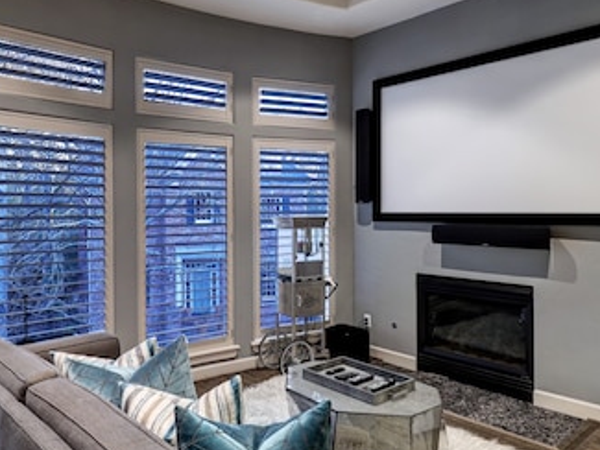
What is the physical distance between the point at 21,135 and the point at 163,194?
44.2 inches

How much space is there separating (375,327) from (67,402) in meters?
3.73

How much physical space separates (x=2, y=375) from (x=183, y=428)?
986 millimetres

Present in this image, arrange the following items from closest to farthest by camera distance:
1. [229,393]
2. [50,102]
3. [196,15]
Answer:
[229,393] → [50,102] → [196,15]

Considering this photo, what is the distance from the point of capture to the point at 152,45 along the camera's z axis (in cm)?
386

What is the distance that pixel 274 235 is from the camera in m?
4.64

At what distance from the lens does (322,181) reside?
4.97 meters

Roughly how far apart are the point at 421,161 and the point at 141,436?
3728 millimetres

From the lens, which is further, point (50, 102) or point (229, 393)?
point (50, 102)

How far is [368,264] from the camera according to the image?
5.01 m

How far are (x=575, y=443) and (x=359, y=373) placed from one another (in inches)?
55.4

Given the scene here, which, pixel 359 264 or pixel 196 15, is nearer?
pixel 196 15

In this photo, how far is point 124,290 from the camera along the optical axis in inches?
146

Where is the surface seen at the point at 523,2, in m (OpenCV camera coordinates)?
(1.62, -1.64, 3.94)

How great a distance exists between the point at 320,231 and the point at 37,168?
7.98 feet

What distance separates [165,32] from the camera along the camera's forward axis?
393cm

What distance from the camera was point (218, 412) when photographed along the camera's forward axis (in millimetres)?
1721

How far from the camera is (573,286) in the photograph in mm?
3751

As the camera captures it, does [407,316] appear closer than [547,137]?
No

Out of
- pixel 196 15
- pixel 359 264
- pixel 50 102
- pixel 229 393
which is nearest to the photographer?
pixel 229 393

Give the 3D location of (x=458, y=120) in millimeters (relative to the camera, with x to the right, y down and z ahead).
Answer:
(1269, -852, 4315)

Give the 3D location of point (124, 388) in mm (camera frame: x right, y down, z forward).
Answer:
(-627, 578, 1757)

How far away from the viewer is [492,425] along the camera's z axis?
344 centimetres
